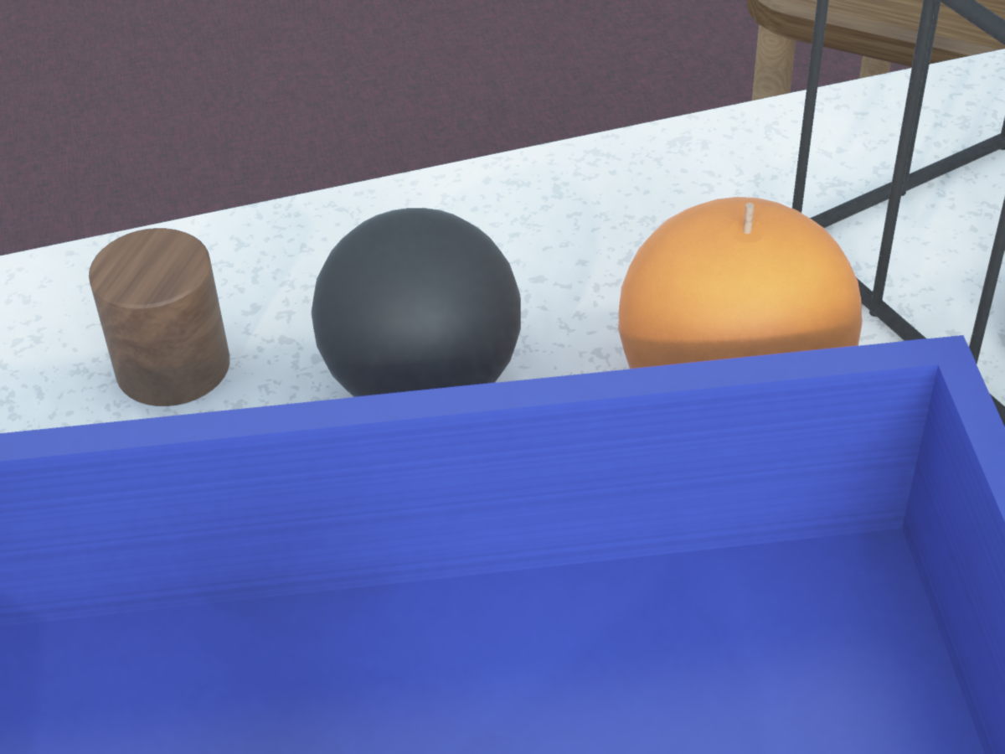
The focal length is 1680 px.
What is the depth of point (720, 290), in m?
0.508
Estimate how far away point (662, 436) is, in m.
0.479
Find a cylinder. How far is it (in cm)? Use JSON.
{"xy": [160, 316], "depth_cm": 54.2}
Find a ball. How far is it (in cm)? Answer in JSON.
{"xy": [415, 305], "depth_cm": 51.6}
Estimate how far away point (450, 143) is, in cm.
184.3
